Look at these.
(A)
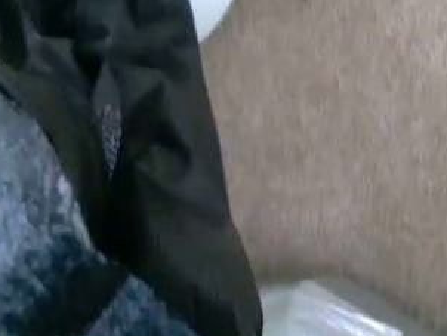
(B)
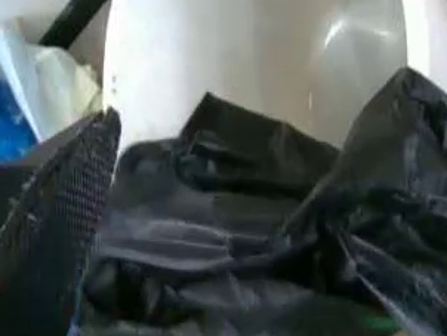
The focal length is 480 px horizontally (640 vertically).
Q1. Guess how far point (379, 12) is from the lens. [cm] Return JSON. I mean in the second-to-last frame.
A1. {"result_cm": 36.3}

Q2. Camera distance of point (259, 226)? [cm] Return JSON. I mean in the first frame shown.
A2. {"result_cm": 41.9}

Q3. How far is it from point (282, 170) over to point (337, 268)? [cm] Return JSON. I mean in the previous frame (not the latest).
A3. {"result_cm": 7.7}

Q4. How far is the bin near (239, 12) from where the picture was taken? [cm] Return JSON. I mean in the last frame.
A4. {"result_cm": 44.7}

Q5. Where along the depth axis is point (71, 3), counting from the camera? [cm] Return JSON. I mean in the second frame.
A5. {"result_cm": 82.3}

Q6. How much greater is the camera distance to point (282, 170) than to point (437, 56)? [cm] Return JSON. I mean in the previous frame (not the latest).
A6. {"result_cm": 5.4}

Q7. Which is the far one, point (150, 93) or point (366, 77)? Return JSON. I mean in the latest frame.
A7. {"result": "point (366, 77)"}

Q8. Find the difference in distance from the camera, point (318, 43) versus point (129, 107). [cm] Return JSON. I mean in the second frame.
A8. {"result_cm": 12.3}

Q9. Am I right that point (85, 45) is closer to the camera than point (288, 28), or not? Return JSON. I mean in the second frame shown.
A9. {"result": false}

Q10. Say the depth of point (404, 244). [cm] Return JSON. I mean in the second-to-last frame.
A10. {"result_cm": 37.6}

